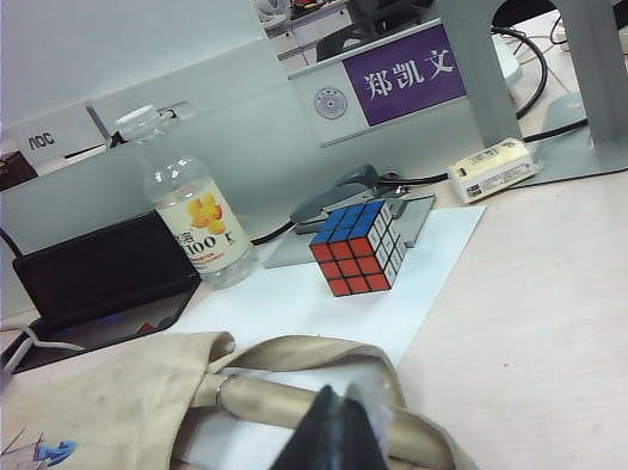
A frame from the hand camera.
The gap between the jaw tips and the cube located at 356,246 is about 35.6 cm.
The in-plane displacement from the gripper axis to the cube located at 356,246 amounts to 2.4 cm left and 20.0 cm down.
